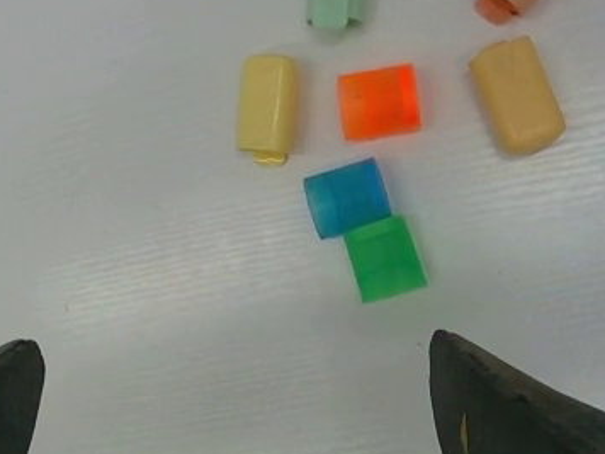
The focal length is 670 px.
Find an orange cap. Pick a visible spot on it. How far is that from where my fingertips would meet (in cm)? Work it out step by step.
Where the fingertips would meet: pixel (233, 352), depth ≈ 14.9 cm
Orange cap: pixel (379, 99), depth ≈ 26.7 cm
Forward = object depth - fingertip depth = 26.7 - 14.9 = 11.8 cm
Right of the fingertips ≈ 5.4 cm
Down from the fingertips ≈ -8.5 cm
Total distance = √(forward² + right² + down²) = √(11.8² + 5.4² + (-8.5)²) = 15.5 cm
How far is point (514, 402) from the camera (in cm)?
10.0
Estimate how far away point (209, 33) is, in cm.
29.9
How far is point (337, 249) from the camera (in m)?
0.285
